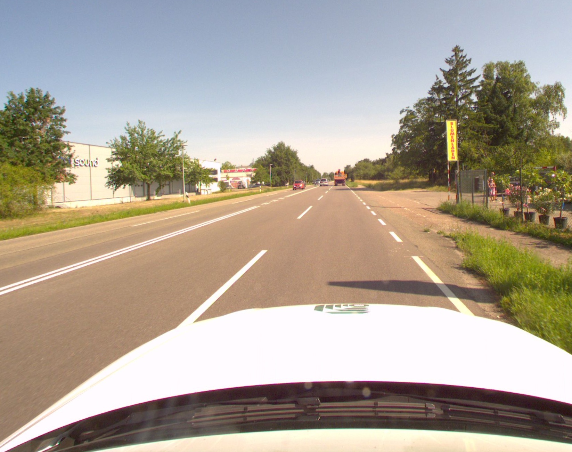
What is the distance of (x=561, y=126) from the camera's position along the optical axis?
41120 millimetres

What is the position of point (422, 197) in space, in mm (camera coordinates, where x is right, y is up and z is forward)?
(10770, 2121, 25019)

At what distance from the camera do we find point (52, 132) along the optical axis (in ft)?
85.3

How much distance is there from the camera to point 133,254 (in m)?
7.95

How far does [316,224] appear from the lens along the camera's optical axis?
38.0ft

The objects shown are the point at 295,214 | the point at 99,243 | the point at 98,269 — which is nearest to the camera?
the point at 98,269

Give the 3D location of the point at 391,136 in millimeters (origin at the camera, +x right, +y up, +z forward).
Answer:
(15131, 12397, 44840)

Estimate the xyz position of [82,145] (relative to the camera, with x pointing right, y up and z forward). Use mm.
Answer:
(-29481, 12024, 54010)

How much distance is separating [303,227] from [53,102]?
25.1m

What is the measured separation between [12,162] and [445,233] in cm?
2708

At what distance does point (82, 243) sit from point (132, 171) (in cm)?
2706

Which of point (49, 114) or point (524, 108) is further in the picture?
point (524, 108)

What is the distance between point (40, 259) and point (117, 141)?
103 ft

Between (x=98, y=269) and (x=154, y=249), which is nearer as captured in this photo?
(x=98, y=269)

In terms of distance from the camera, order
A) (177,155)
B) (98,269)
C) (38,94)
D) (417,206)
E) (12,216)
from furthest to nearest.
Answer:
1. (177,155)
2. (38,94)
3. (12,216)
4. (417,206)
5. (98,269)

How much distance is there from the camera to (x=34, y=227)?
52.1 feet

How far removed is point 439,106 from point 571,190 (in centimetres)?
3679

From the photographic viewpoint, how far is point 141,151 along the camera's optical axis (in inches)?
1462

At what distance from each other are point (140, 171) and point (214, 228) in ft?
91.4

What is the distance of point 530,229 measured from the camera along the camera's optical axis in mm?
8218

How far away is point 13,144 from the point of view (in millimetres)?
24854

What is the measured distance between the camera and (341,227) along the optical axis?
10521 mm

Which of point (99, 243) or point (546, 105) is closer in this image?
point (99, 243)
